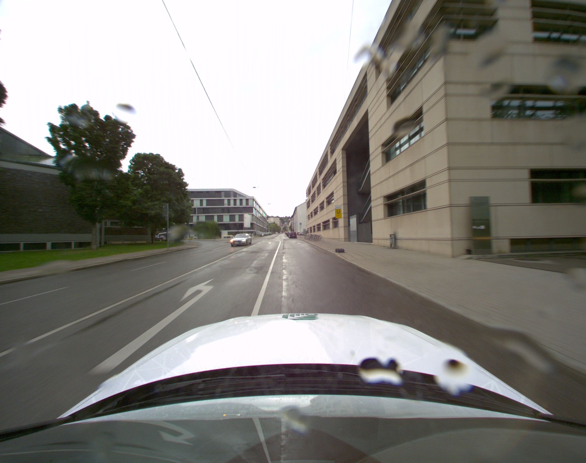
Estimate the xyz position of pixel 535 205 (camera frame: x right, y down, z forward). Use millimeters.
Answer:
(11835, -1190, 10868)

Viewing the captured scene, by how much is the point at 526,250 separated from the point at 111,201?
30603 mm

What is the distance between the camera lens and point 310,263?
1018 cm

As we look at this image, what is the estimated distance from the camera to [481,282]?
604 centimetres

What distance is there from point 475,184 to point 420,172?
112 inches

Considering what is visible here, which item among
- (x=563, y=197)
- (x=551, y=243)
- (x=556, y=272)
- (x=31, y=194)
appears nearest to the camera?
(x=556, y=272)

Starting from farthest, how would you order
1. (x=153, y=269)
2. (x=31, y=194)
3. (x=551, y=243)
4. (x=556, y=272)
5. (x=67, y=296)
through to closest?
(x=31, y=194)
(x=551, y=243)
(x=153, y=269)
(x=556, y=272)
(x=67, y=296)

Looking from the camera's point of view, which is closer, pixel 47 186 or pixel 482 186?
pixel 482 186

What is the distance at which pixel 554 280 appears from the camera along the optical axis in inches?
231

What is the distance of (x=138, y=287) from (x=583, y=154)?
20629 millimetres

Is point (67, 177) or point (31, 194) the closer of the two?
point (67, 177)

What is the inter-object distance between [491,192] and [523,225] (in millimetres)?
2243

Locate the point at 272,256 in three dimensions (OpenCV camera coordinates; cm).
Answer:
(-153, 159, 1371)

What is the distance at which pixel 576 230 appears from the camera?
35.9 feet

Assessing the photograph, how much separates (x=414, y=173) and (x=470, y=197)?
385 cm

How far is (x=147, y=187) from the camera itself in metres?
27.3

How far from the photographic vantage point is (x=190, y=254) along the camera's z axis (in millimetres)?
17484

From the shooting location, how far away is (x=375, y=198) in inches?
752

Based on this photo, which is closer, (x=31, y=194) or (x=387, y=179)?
(x=387, y=179)

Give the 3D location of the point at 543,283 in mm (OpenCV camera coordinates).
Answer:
(6298, 1346, 5614)

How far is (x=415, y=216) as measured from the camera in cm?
1343

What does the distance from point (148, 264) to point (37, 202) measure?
20603 mm

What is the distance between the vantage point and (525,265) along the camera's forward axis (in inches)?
307
